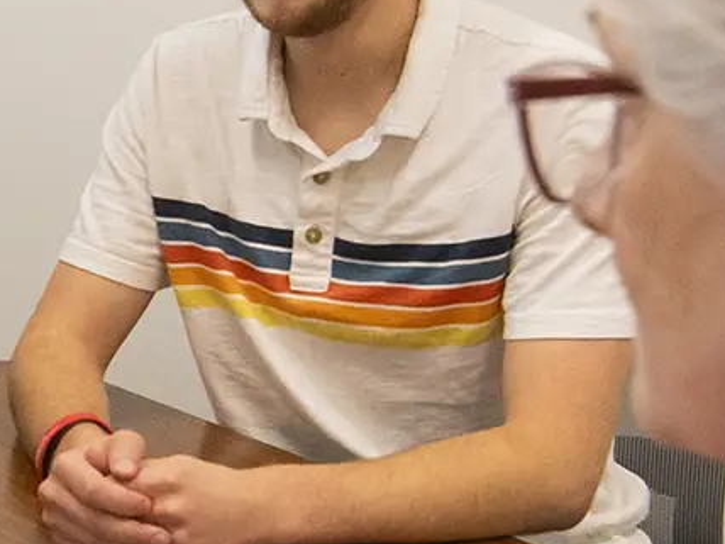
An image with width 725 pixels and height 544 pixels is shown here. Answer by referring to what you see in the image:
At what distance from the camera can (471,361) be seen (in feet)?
6.22

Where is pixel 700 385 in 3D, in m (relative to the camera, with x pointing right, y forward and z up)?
(0.14, 0.92, -0.05)

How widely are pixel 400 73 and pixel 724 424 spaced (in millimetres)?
1016

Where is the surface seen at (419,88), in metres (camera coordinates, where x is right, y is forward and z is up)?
(0.05, 1.87, 0.16)

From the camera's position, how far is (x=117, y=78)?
292cm

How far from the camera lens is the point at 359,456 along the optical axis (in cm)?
191

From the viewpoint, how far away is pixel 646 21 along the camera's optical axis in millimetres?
813

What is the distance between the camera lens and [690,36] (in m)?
0.80

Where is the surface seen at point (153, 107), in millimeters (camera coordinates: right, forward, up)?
(-198, 1990, 156)

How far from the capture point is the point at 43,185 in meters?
3.07

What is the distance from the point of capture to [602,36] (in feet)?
2.85

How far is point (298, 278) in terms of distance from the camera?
6.23 feet

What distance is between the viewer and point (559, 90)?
936 millimetres

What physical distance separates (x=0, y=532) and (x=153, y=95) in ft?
1.70

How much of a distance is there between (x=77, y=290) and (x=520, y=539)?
0.50 metres

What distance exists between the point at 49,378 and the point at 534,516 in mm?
445
